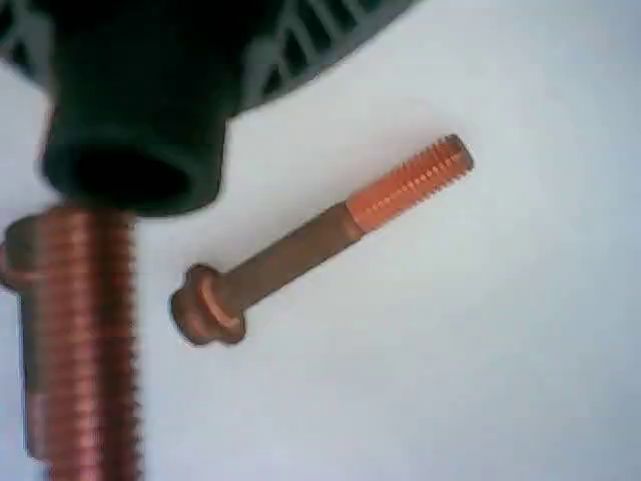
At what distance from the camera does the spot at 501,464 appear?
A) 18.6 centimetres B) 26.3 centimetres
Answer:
A)
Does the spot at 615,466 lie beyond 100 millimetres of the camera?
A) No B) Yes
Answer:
B)
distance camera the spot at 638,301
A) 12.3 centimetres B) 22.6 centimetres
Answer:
B)
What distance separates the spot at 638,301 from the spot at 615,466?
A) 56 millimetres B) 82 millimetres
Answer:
B)
